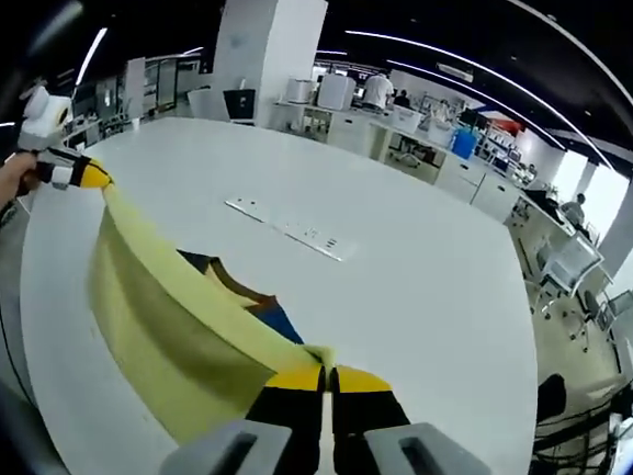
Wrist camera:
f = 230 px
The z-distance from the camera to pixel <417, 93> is 488 cm.
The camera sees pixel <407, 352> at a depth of 26 cm.
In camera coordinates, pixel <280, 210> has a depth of 48 cm.
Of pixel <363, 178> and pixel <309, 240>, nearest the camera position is pixel <309, 240>.
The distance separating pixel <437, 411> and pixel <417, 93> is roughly 672 cm.
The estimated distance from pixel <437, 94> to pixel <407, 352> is 663 cm.
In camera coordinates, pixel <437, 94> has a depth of 463 cm.
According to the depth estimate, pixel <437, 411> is 19 cm from the camera.
